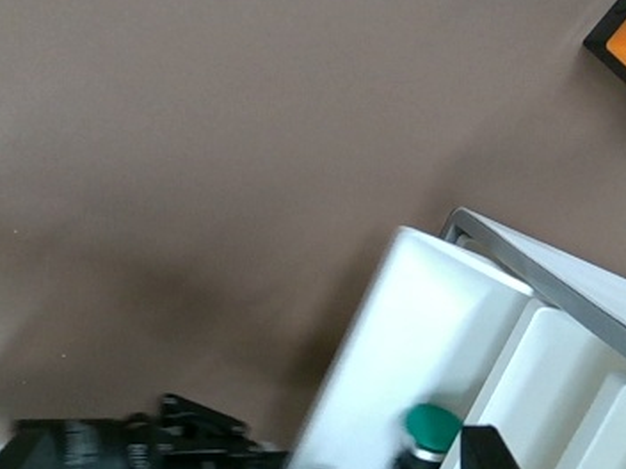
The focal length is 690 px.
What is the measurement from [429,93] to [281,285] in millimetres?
166

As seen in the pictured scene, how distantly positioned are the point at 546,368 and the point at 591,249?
0.676ft

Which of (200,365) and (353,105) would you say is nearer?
(353,105)

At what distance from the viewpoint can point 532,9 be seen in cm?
44.4

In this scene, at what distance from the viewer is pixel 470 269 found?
1.312 feet

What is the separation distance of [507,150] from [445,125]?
1.90 inches

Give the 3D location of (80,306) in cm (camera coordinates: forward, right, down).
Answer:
(47.7, -16.1, 4.9)

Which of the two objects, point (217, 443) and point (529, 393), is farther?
point (217, 443)

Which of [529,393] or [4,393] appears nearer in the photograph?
[529,393]

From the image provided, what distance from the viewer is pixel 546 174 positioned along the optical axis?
481 mm

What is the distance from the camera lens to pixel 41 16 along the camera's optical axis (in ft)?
1.363

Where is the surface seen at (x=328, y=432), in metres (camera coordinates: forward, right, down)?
(0.432, 0.009, 0.121)

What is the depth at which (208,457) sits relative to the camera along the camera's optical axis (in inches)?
14.38

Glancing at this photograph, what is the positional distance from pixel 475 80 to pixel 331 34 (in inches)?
4.01

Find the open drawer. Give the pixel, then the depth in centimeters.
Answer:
[530, 373], 33.7 centimeters

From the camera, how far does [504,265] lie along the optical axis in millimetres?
397

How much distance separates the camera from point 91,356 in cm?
49.0

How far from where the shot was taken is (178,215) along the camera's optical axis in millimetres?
464
